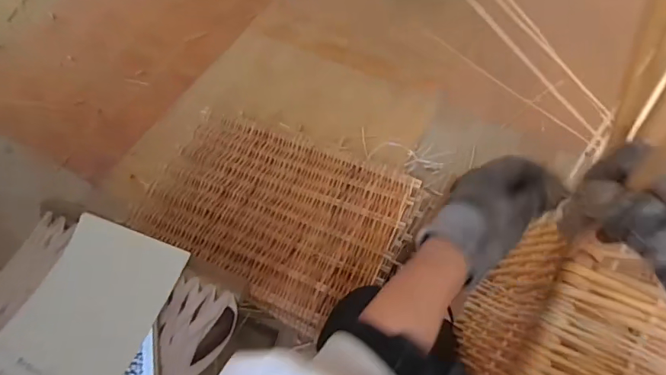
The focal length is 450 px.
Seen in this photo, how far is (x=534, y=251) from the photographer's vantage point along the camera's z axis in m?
0.49

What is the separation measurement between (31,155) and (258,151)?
21.46 inches

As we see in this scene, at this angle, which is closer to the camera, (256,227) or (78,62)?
(256,227)

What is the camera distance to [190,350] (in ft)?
1.72

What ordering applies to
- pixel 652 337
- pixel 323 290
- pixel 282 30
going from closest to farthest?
1. pixel 652 337
2. pixel 323 290
3. pixel 282 30

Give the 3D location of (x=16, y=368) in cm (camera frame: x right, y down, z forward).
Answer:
(-35.9, 20.5, 50.5)

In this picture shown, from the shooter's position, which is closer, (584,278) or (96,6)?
(584,278)

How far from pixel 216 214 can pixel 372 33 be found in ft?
2.31

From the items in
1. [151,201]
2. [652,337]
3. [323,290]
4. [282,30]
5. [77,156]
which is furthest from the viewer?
[282,30]

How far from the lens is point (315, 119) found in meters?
1.11

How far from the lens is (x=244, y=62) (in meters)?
1.15

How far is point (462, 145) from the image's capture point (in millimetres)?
1005

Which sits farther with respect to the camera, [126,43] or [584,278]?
[126,43]

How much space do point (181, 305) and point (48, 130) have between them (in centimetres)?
75.1

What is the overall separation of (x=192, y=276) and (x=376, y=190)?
41.3cm

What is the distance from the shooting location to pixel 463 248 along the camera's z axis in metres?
0.32

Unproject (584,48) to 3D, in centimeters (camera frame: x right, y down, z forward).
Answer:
(82.0, -45.4, 145.6)

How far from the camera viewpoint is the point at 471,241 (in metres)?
0.32

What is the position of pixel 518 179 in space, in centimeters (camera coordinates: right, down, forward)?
(15.0, -0.6, 36.0)

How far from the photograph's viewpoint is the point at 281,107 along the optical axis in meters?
1.12

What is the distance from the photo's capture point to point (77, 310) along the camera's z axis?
1.911 ft

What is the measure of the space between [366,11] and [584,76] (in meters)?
0.80

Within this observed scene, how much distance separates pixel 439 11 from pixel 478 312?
0.94 meters
